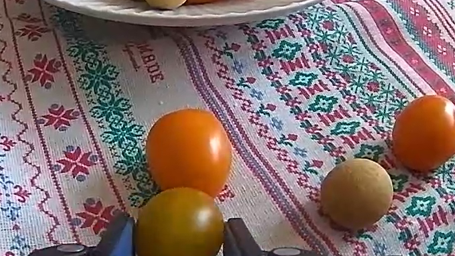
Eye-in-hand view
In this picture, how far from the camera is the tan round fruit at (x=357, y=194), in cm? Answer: ~16.8 centimetres
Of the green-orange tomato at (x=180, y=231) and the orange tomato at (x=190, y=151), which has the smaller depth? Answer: the green-orange tomato
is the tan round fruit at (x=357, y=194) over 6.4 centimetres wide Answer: no
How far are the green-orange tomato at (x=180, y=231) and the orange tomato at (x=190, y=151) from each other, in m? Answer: ~0.042 metres
